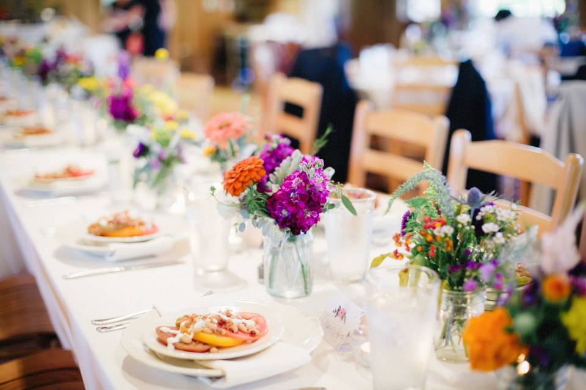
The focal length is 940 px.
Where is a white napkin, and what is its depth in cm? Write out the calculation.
Position in the image: (126, 249)
Edge pixels: (65, 245), (171, 247)
Size in the image = √((171 - 65)² + (247 - 245)²) = 106 px
Physical size ≈ 18.7 cm
Distance from the camera = focal length × physical size / size in the image = 940 × 18.7 / 106 = 165.8 cm
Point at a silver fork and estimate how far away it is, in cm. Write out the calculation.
Position in the image: (123, 319)
Edge pixels: (96, 328), (212, 291)
Size in the image = √((212 - 96)² + (328 - 291)²) = 122 px
Physical size ≈ 18.3 cm
Distance from the camera = focal length × physical size / size in the image = 940 × 18.3 / 122 = 141.0 cm
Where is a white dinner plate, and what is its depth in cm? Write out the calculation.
Position in the image: (286, 314)
Edge pixels: (125, 350), (319, 323)
Size in the image = √((319 - 125)² + (350 - 323)²) = 196 px
Physical size ≈ 27.4 cm
Distance from the camera = focal length × physical size / size in the image = 940 × 27.4 / 196 = 131.4 cm
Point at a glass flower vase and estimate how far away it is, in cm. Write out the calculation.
Position in the image: (456, 322)
Edge pixels: (444, 361), (466, 292)
Size in the image = √((466 - 444)² + (361 - 292)²) = 72 px
Physical size ≈ 9.9 cm
Distance from the camera = focal length × physical size / size in the image = 940 × 9.9 / 72 = 129.2 cm
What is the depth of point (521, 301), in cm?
111.3
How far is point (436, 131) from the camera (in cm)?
218.2
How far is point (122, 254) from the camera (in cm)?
165.0
